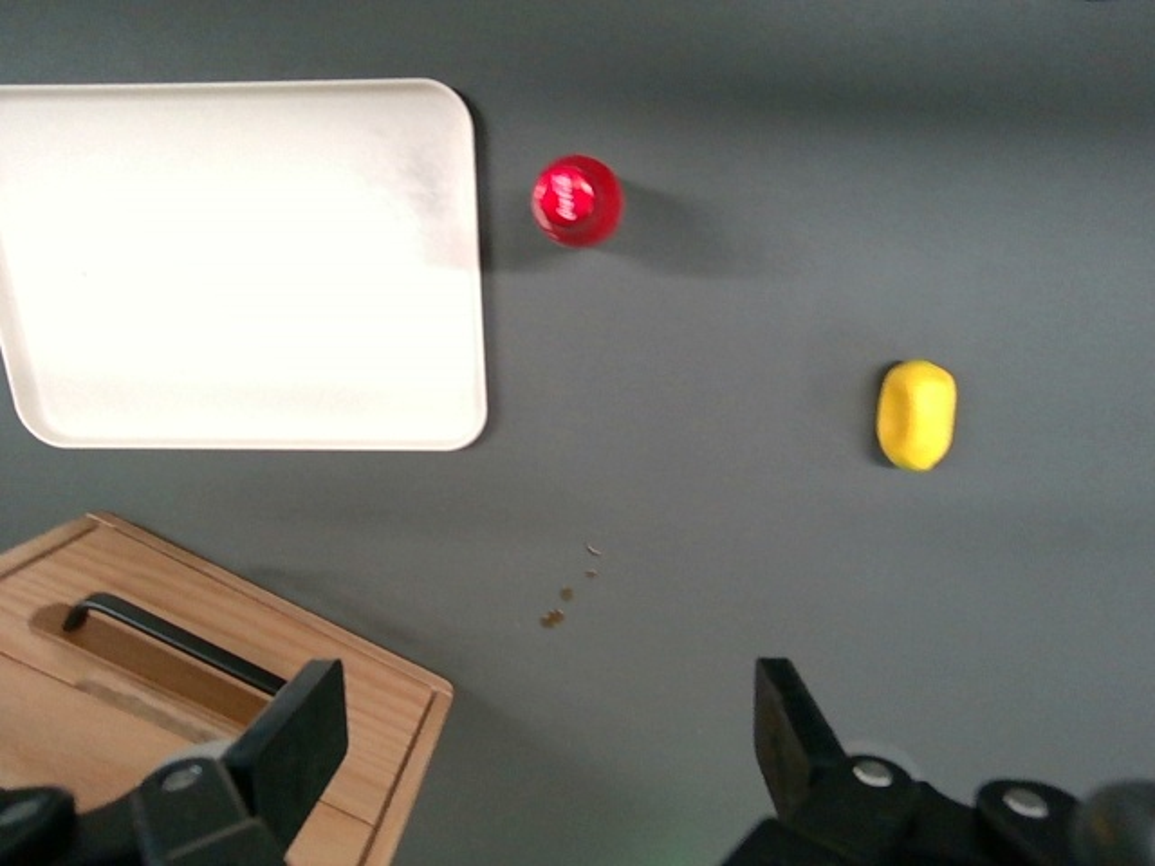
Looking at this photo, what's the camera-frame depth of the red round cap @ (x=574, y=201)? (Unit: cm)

38.6

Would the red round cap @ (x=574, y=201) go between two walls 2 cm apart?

no

